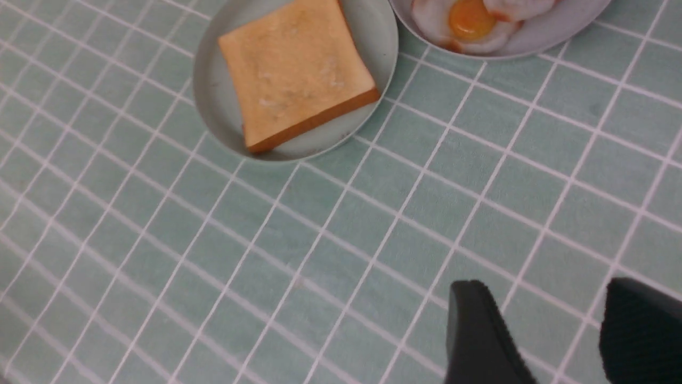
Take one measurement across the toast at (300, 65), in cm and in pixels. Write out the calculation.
Real span ≈ 10.9 cm
Edges: (237, 95), (353, 42)
Span in pixels = √((353 − 237)² + (95 − 42)²) = 128 px
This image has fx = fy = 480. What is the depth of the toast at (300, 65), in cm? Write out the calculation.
Depth = focal length × real span / span in pixels = 480 × 10.9 / 128 = 40.9 cm
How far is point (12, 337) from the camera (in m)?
0.439
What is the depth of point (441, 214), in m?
0.364
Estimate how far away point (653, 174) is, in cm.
33.3
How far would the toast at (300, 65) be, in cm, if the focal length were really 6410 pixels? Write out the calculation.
Depth = focal length × real span / span in pixels = 6410 × 10.9 / 128 = 545.9 cm
